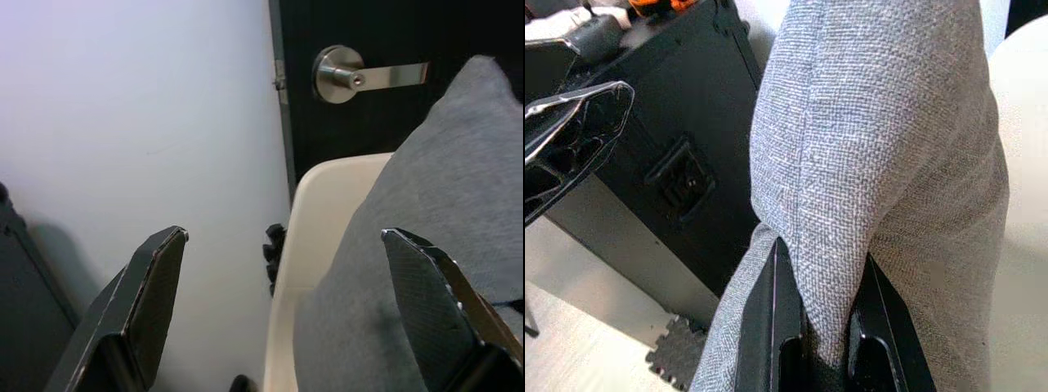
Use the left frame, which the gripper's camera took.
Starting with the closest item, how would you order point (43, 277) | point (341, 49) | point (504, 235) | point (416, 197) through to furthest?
point (504, 235), point (416, 197), point (341, 49), point (43, 277)

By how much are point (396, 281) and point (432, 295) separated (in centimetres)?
2.3

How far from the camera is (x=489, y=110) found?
0.514 feet

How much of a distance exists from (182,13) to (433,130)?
1.169ft

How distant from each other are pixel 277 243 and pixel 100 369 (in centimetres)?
52.4

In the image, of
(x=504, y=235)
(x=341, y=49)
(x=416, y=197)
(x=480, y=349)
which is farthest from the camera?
(x=341, y=49)

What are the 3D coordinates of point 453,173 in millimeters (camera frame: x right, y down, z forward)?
(90, -10, 158)

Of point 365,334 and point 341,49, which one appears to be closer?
point 365,334

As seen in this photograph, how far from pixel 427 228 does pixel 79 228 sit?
518mm

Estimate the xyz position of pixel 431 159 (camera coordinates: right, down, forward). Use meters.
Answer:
(0.086, -0.019, 0.171)

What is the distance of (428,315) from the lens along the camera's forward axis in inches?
3.28

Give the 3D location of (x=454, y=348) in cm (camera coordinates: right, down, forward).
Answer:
(4.1, 3.3, 7.2)

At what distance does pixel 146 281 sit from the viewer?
7.7 cm

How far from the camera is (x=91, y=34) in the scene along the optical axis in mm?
400

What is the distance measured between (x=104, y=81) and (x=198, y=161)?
0.166 m

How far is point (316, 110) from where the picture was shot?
16.75 inches

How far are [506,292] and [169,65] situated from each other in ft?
1.411

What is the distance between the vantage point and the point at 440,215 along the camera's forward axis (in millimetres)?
156

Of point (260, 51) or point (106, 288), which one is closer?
point (106, 288)

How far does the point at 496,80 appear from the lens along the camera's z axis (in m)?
0.160

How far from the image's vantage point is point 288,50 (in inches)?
15.28

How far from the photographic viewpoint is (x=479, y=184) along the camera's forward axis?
0.487 ft

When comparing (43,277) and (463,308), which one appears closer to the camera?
(463,308)
